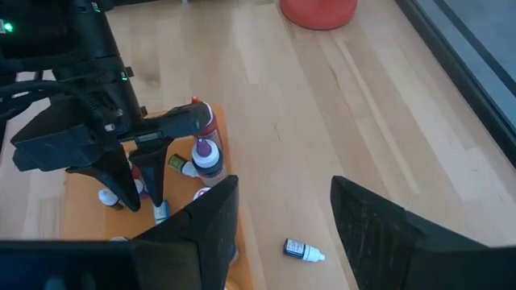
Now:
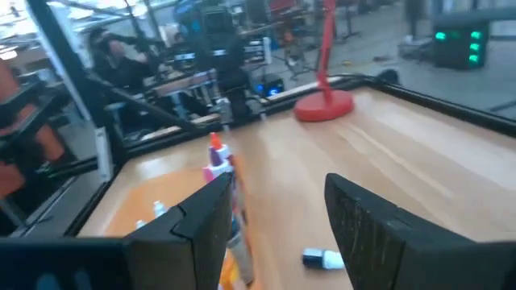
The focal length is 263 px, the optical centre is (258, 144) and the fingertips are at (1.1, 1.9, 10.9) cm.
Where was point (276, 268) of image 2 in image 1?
[258, 254]
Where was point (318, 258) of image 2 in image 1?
[300, 254]
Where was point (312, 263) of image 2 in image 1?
[292, 255]
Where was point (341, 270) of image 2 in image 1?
[318, 263]
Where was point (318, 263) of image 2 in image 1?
[298, 256]
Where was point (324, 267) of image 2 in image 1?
[303, 259]
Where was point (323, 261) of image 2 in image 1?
[304, 255]
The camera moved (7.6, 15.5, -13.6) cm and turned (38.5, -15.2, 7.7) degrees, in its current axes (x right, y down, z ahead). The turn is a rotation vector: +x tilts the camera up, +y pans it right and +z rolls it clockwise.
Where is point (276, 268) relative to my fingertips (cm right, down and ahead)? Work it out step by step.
In image 1: (258, 254)
Lens distortion: small
Without the rotation = (258, 254) rotated by (-38.5, 15.2, -7.7) degrees = (420, 641)
Disparity in y = 641 - 268 = 373 px
Pixels from centre = 641 - 144 = 497 px
Depth = (focal length * move down - pixels from centre * move ahead) / disparity = (263 * 15.5 - 497 * (-13.6)) / 373 = (4076.5 - (-6759.2)) / 373 = 10835.7 / 373 = 29.1 cm
Right of the camera = (x - centre x) * depth / focal length = (276 - 258) * 29.1 / 263 = 2.0 cm
Down from the camera = (y - centre y) * depth / focal length = (268 - 144) * 29.1 / 263 = 13.7 cm
Offset = (right, down, depth) - fingertips = (2.0, 13.7, 29.1) - (1.1, 1.9, 10.9) = (0.9, 11.8, 18.2) cm
If I closed now, would that point be between the fingertips? no
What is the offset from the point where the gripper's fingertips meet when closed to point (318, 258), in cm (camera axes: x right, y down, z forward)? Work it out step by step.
In image 1: (300, 254)
Lens distortion: small
Without the rotation = (300, 254) rotated by (-38.5, 15.2, -7.7) degrees = (520, 657)
Disparity in y = 657 - 258 = 399 px
Pixels from centre = 657 - 144 = 513 px
Depth = (focal length * move down - pixels from centre * move ahead) / disparity = (263 * 15.5 - 513 * (-13.6)) / 399 = (4076.5 - (-6976.8)) / 399 = 11053.3 / 399 = 27.7 cm
Right of the camera: about 6.5 cm
Down from the camera: about 12.2 cm
Offset = (right, down, depth) - fingertips = (6.5, 12.2, 27.7) - (1.1, 1.9, 10.9) = (5.4, 10.3, 16.8) cm
If I closed now, would that point be between the fingertips? no
